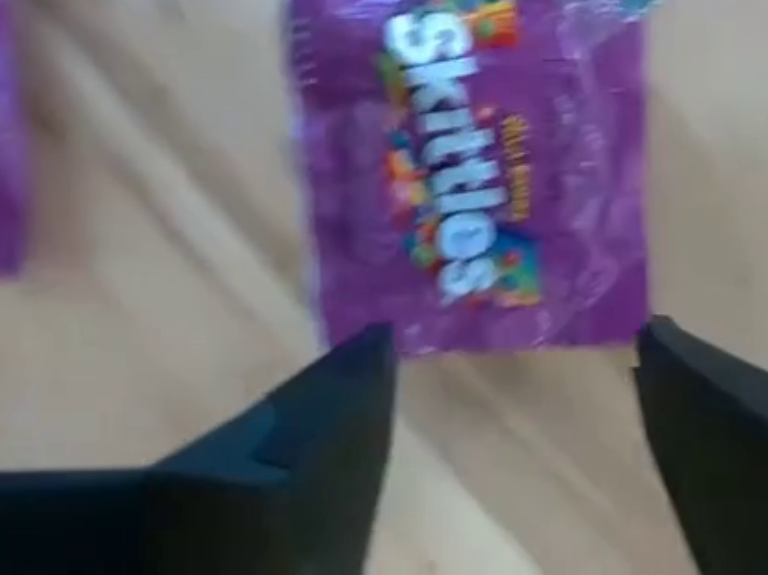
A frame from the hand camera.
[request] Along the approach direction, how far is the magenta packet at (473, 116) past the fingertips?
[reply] Roughly 29 mm.
